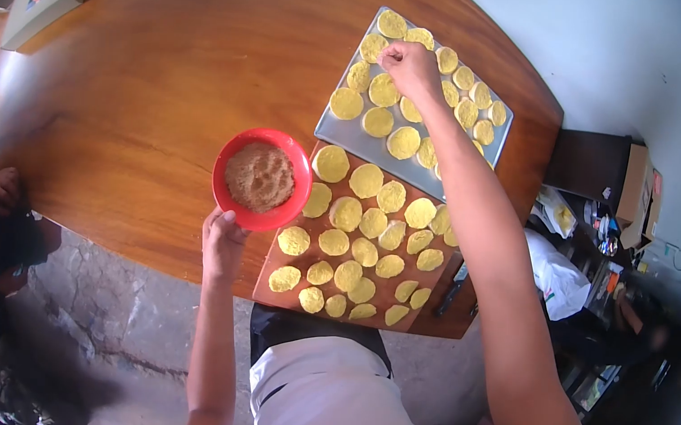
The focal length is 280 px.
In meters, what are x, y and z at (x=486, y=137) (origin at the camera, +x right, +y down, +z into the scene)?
(0.363, -0.192, 0.609)

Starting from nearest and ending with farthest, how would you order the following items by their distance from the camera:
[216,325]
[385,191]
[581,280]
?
1. [216,325]
2. [385,191]
3. [581,280]

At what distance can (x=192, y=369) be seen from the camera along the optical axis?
0.323 meters

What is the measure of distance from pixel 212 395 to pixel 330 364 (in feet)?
0.707

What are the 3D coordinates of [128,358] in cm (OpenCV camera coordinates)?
(-139.6, 92.3, 121.6)

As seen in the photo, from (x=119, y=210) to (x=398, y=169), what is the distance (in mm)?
585

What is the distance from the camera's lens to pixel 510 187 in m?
0.674

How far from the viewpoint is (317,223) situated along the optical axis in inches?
20.87

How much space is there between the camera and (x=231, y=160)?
0.376 meters

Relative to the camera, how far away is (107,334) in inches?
44.73

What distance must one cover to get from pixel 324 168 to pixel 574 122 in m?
1.003

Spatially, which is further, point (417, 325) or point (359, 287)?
point (417, 325)

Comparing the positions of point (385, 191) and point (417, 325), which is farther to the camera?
point (417, 325)

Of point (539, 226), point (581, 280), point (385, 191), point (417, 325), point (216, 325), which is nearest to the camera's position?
point (216, 325)

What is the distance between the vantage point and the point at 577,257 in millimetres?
1643

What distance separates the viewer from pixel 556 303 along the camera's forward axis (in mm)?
1250

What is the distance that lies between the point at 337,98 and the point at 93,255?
1.516 m

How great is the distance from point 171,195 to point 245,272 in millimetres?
214

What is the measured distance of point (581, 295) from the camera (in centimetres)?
115.4

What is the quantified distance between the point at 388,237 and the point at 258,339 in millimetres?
356

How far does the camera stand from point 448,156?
12.86 inches

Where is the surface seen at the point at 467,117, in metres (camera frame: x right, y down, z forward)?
(0.292, -0.225, 0.570)

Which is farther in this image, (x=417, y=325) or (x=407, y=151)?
(x=417, y=325)
